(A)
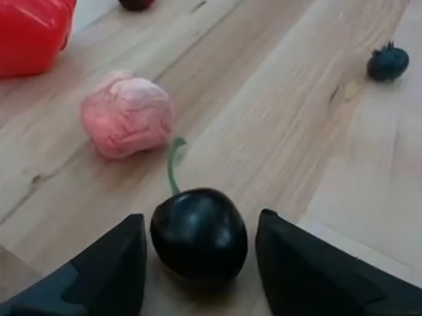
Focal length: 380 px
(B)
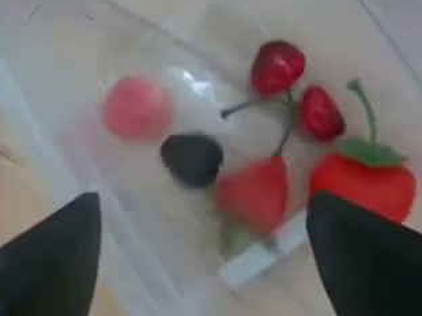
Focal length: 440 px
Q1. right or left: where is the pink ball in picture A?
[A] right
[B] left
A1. B

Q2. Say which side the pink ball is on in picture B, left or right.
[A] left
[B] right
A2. A

